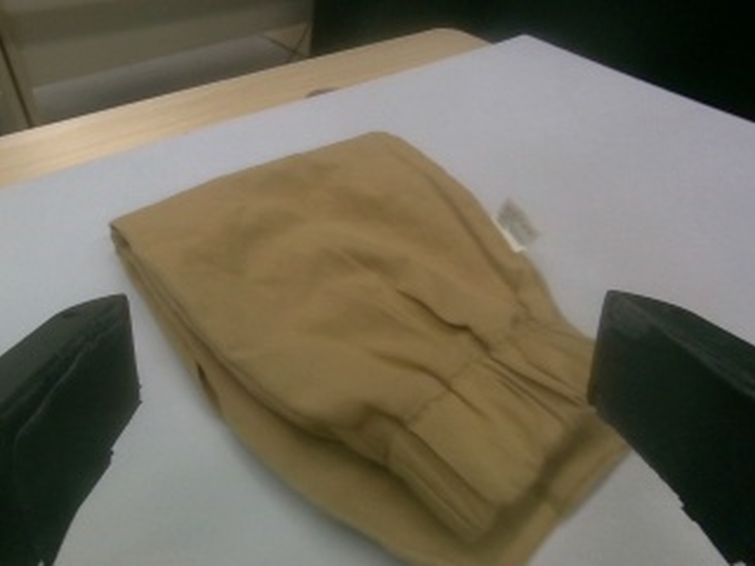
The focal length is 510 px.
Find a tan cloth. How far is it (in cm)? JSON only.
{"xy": [385, 354], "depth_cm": 19.5}
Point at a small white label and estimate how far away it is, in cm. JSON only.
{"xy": [515, 215], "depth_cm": 30.9}
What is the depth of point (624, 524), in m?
0.184
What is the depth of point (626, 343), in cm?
8.5
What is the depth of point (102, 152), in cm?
37.0
